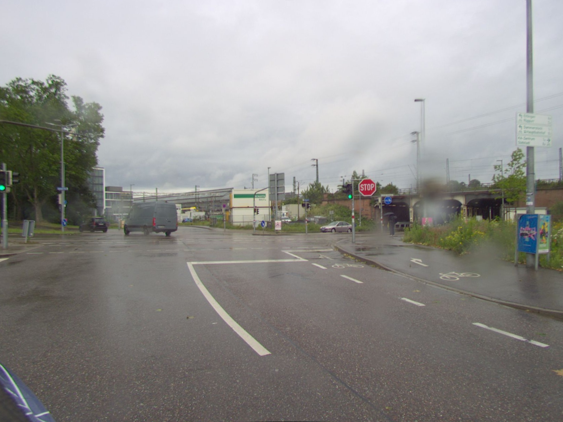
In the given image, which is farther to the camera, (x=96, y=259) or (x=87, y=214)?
(x=87, y=214)

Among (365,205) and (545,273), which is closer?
(545,273)

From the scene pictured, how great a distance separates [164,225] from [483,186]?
4419 cm

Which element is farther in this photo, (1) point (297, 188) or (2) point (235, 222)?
(1) point (297, 188)

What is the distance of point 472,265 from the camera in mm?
10854

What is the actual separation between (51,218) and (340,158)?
1996 inches

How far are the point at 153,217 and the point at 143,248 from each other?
10987 mm

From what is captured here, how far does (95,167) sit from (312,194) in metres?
43.5

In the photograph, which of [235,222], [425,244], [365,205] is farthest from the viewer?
[365,205]

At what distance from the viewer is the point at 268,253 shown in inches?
523

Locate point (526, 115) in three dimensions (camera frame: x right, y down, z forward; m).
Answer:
(5.59, -2.12, 7.85)

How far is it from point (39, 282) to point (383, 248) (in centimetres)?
2461

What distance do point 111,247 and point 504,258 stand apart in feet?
50.6

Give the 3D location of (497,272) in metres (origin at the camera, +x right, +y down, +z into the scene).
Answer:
(6.12, 1.68, 9.77)

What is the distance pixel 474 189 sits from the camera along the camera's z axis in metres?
49.7

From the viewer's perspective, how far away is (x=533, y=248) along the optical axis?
7.84m

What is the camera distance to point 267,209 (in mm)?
56059

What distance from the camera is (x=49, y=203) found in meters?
52.7

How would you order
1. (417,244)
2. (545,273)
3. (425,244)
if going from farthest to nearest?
(417,244)
(425,244)
(545,273)

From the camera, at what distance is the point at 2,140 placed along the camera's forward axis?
47.0 m

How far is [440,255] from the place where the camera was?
13.3 metres

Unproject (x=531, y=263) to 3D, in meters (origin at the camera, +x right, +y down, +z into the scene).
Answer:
(6.08, 1.25, 8.37)

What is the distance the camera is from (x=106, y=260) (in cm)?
1129
